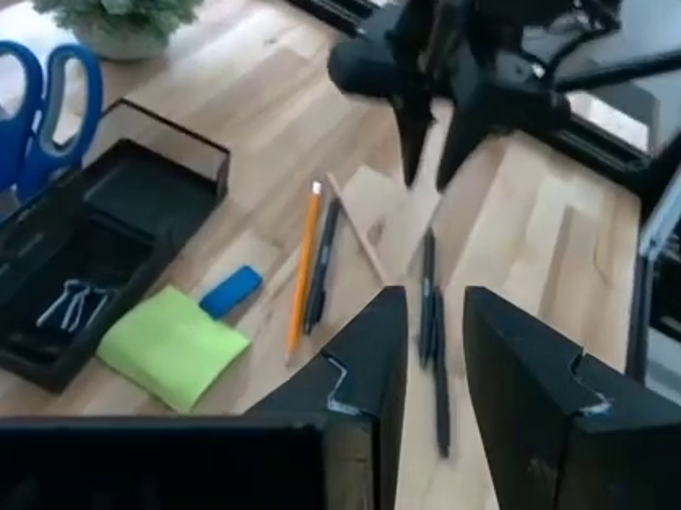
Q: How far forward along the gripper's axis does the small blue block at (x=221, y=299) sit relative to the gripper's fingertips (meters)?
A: 0.256 meters.
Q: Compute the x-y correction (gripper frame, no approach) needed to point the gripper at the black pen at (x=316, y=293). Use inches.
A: 3.0 inches to the left and 5.7 inches down.
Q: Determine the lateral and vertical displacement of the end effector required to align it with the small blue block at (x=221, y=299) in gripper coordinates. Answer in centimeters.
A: 14.3 centimeters to the left and 13.5 centimeters down.
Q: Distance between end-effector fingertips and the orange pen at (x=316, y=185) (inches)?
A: 16.2 inches.
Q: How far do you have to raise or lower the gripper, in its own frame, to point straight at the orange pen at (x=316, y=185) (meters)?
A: 0.085 meters down.
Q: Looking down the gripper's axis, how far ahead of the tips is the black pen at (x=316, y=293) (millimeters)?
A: 286 millimeters.
